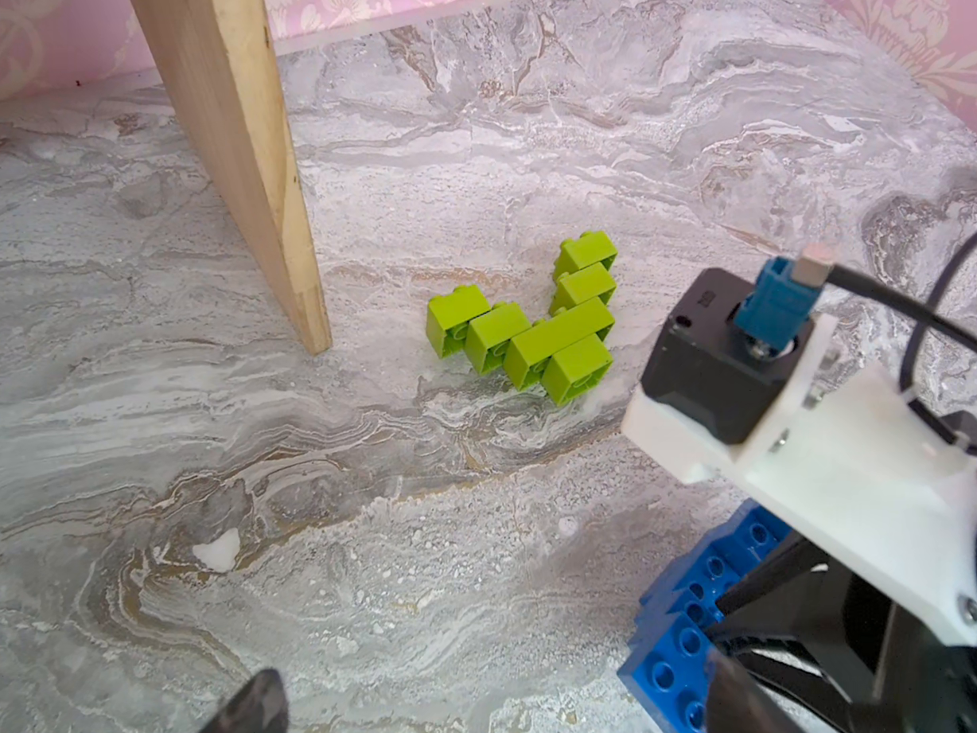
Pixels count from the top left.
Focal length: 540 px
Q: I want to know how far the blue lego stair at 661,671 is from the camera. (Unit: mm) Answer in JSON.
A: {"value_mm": 199}
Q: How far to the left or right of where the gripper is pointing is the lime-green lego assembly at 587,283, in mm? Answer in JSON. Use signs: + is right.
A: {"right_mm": 54}
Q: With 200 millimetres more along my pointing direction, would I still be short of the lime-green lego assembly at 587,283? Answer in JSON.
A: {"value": true}
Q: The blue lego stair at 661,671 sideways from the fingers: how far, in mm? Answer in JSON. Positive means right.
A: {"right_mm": 60}
